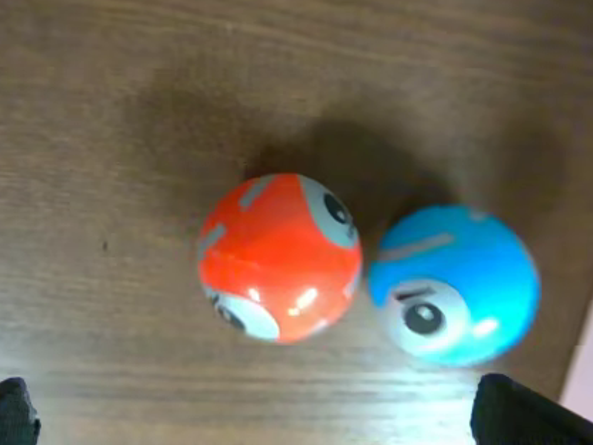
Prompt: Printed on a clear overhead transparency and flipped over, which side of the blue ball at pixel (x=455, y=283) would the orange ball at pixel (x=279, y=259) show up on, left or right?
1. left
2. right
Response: 2

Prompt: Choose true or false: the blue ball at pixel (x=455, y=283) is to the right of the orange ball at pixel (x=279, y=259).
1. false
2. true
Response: 2

